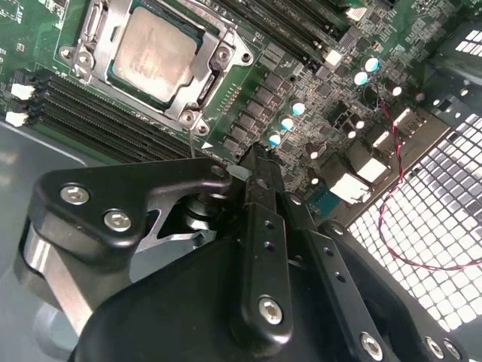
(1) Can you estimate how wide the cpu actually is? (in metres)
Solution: 0.04 meters
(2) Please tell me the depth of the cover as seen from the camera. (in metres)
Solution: 0.18 meters
